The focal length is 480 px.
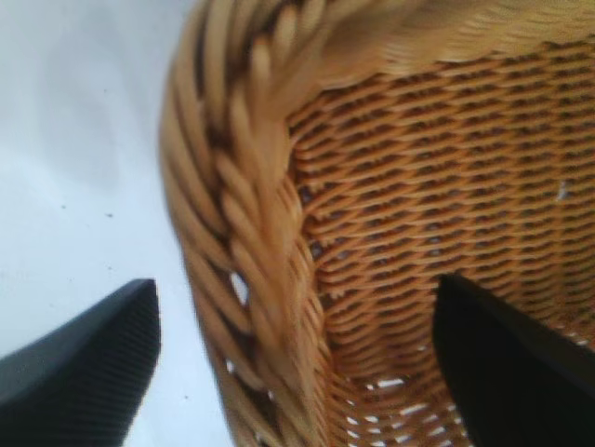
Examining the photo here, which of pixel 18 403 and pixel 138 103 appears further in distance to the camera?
pixel 138 103

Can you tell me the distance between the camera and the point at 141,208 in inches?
6.50

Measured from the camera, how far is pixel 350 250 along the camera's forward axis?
17.7cm

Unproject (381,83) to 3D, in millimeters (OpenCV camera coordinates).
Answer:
(26, -43, 162)

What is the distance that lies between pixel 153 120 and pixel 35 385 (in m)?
0.105

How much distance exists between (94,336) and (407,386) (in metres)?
0.143

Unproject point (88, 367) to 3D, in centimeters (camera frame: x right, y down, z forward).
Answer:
(-3.7, 2.7, 8.4)

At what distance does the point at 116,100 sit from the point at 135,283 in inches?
2.74

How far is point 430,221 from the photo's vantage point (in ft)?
0.592

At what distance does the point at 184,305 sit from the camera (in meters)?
0.177

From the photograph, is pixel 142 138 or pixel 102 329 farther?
pixel 142 138

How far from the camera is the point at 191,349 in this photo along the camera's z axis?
183 millimetres

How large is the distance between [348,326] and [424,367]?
40mm

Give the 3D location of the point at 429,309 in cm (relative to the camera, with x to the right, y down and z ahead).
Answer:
(5.0, 3.9, 19.2)

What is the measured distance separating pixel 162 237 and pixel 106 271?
0.073ft

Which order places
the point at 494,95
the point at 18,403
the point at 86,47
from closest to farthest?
the point at 18,403 < the point at 86,47 < the point at 494,95

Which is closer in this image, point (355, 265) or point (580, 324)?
point (355, 265)

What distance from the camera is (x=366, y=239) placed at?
17.7 centimetres

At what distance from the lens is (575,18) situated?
16.9 cm

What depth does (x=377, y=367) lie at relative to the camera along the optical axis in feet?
0.634

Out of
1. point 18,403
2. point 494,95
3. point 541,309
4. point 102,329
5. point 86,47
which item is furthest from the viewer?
point 541,309

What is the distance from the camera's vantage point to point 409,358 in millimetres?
195
